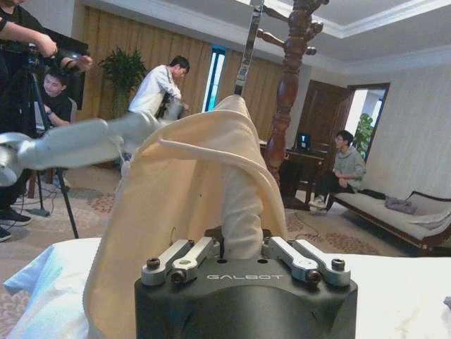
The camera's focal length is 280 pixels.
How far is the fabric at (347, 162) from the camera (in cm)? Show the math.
Actual span ≈ 48.3 cm
Edges: (337, 152), (362, 177)
Span in pixels = sqrt((362 - 337)^2 + (177 - 152)^2) = 35 px
Depth = focal length * actual span / span in pixels = 280 * 48.3 / 35 = 386.4 cm
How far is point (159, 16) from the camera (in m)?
4.121
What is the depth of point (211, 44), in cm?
500.7
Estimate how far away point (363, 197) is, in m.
3.774
